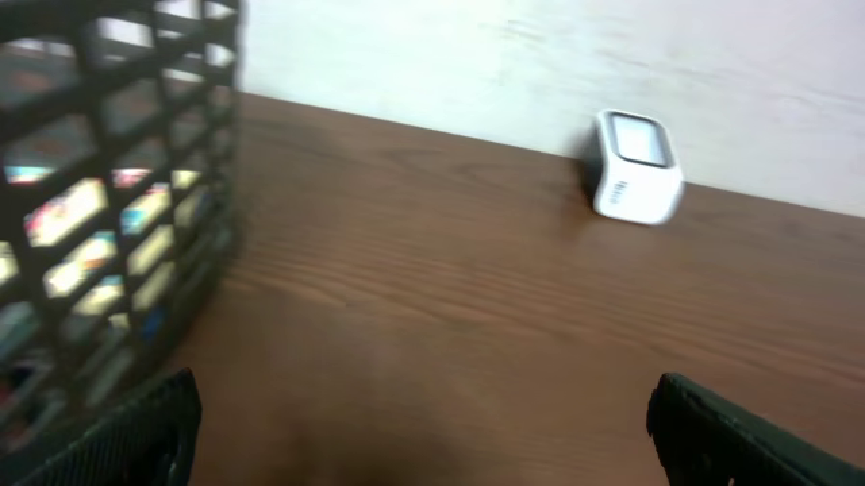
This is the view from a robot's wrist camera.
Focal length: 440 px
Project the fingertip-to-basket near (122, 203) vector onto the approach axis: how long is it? Approx. 8.3 centimeters
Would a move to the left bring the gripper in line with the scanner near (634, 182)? No
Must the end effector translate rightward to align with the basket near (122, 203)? No
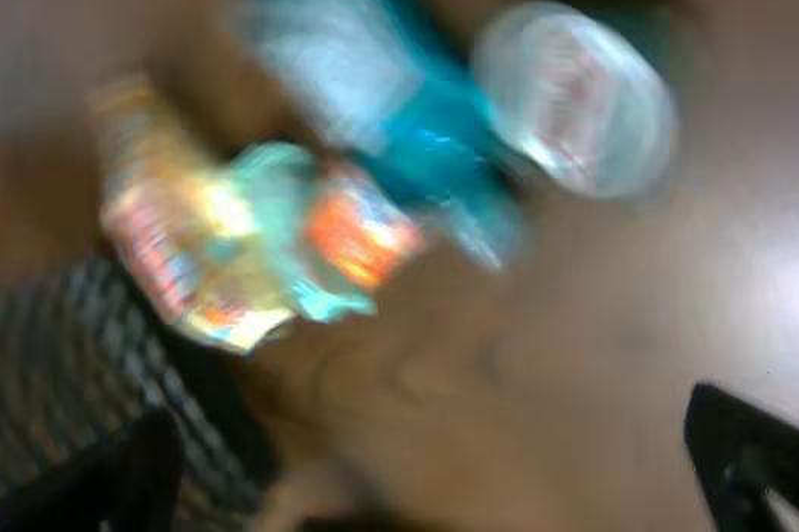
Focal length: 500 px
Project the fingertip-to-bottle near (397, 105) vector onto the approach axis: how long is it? Approx. 15.8 centimeters
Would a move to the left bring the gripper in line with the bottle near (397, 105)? Yes
